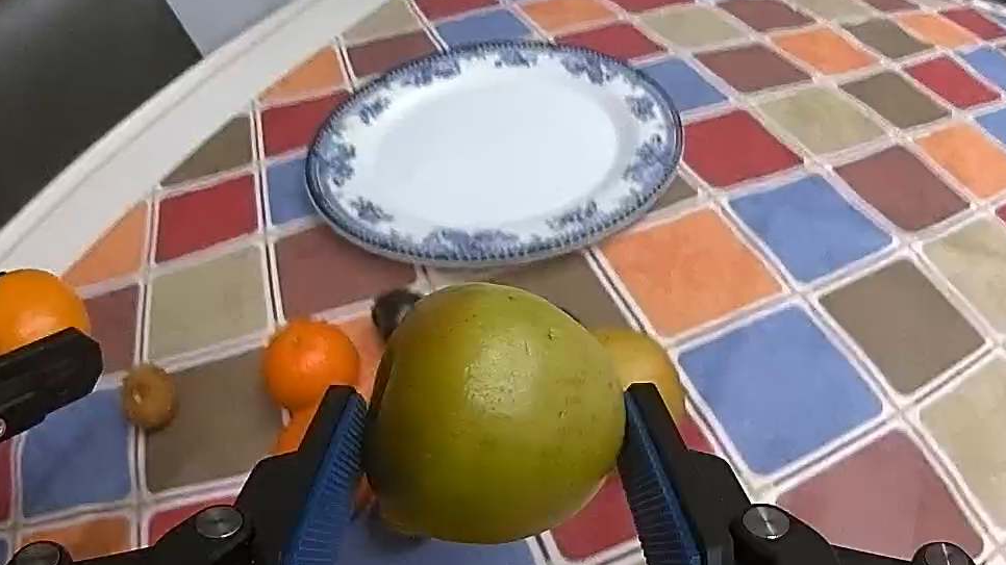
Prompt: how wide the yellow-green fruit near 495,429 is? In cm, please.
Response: 4.3 centimeters

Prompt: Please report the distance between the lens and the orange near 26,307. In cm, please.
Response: 13.1 centimeters

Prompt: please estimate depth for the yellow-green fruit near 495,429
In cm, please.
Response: 9.7 centimeters

